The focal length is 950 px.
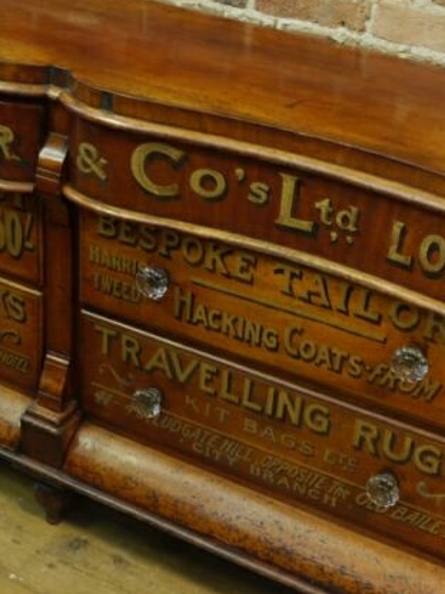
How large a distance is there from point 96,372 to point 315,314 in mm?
510

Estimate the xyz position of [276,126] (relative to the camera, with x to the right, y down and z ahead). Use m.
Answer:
(0.08, -0.26, 1.45)

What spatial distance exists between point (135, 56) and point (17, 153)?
277 millimetres

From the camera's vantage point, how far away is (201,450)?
1.79m

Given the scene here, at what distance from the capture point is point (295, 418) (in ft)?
5.47

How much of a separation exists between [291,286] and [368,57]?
1.98 feet

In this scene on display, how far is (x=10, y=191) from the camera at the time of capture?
1.71 m

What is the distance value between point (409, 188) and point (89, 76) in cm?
58

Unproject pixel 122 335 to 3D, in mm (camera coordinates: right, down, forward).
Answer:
(-188, 73, 1785)

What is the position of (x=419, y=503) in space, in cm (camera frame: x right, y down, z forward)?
(34, 35, 161)

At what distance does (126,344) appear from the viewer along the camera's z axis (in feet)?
5.87

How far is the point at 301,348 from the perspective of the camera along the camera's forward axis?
1.60 meters

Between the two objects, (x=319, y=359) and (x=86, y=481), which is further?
(x=86, y=481)

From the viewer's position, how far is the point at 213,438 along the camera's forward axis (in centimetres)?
177

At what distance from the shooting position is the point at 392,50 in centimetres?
194

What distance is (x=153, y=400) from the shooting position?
1.79 m

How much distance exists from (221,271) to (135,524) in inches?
28.2

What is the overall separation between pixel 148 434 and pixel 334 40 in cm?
90

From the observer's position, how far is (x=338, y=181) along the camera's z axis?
4.65 ft
